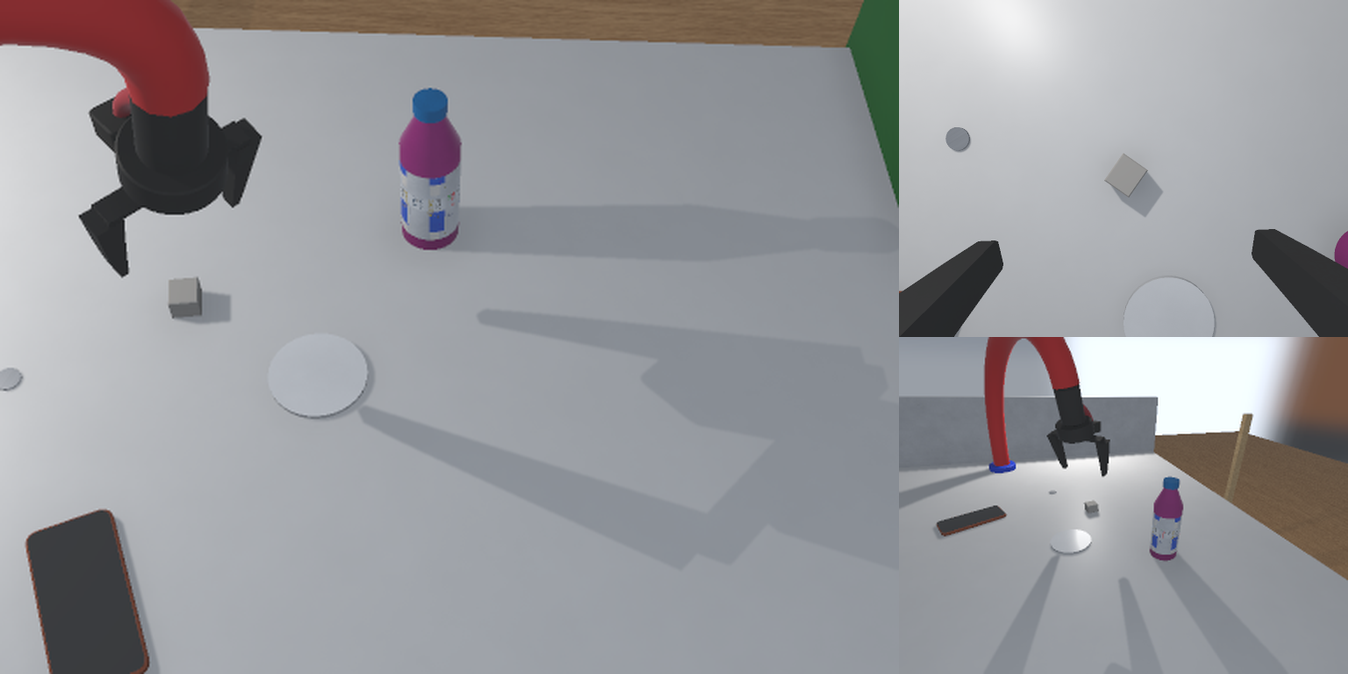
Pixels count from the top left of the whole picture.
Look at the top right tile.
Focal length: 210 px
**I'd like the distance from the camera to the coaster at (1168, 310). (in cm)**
Approximately 20.2 centimeters

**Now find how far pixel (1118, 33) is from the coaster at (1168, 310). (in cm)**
Approximately 27.2 centimeters

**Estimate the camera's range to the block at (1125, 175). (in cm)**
Approximately 18.3 centimeters

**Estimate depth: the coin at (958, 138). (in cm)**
Approximately 20.3 centimeters

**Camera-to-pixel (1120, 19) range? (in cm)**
Approximately 20.3 centimeters

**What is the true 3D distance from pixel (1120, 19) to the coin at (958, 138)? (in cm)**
Approximately 19.5 centimeters

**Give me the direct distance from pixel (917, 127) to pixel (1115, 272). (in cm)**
Approximately 24.1 centimeters

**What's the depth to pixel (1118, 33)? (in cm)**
Approximately 20.3 centimeters

